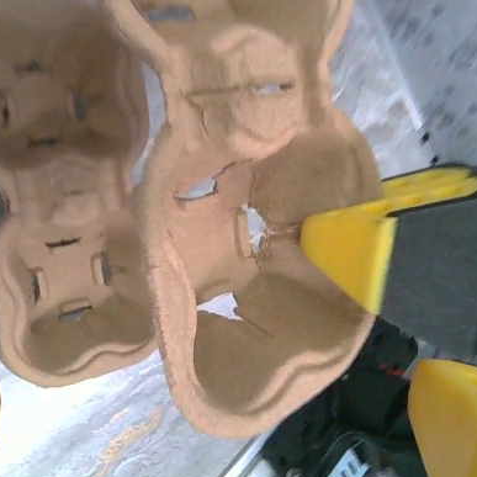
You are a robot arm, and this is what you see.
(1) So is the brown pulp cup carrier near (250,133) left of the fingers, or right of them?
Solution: Right
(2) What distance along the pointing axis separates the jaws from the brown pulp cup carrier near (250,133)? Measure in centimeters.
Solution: 7.0 centimeters
